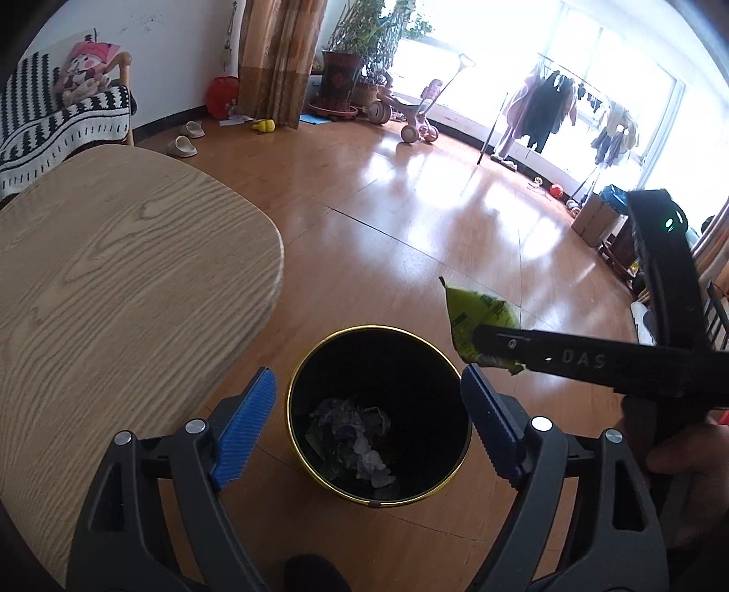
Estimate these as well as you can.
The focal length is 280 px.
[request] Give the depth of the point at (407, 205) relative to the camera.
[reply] 1223 mm
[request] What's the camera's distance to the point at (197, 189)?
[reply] 210 mm
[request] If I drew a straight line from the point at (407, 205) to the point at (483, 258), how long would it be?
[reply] 416 mm
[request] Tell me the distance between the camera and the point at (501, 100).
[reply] 2026 mm
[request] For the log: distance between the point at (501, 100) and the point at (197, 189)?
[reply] 2968 mm
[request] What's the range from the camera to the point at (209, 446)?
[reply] 63 mm
